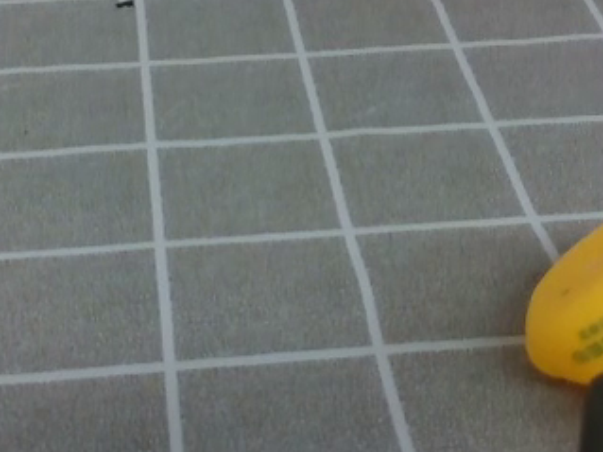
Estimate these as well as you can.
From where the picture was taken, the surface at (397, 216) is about 30.7cm away.
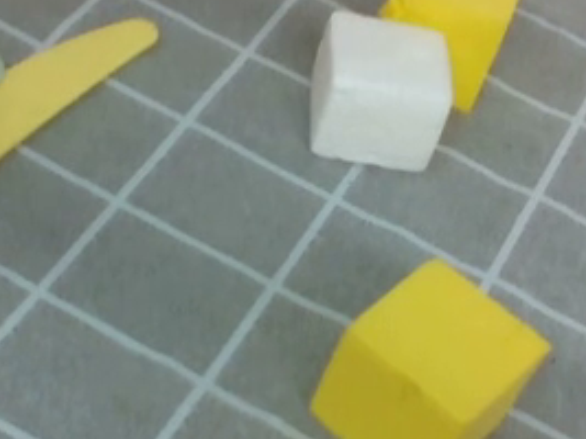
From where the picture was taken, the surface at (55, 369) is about 31.8cm away.
